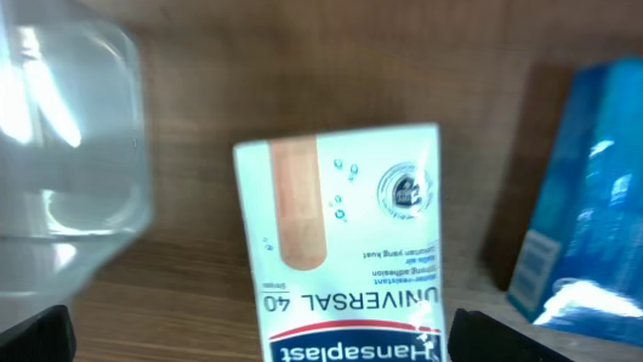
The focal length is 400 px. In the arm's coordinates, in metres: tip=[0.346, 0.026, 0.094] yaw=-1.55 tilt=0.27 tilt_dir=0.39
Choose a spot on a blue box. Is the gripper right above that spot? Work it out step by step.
Blue box: at (586, 286)
Spot straight below the gripper: (289, 237)
Offset right in the picture ≈ 0.122 m
Offset up in the picture ≈ -0.018 m
Picture right, in the arm's axes = (cos(yaw), sin(yaw)) = (cos(-1.55), sin(-1.55)) = (0.021, -1.000)
Picture up, in the arm's axes = (-sin(yaw), cos(yaw)) = (1.000, 0.021)
Move = offset right · picture right + offset up · picture up = 0.122 · (0.021, -1.000) + (-0.018) · (1.000, 0.021) = (-0.015, -0.122) m
Target = tip + move = (0.346, 0.026) + (-0.015, -0.122) = (0.331, -0.096) m
Length of the move = √((-0.015)² + (-0.122)²) = 0.123 m
Lined up (within 0.02 m)? 0.123 ≥ 0.02, so no
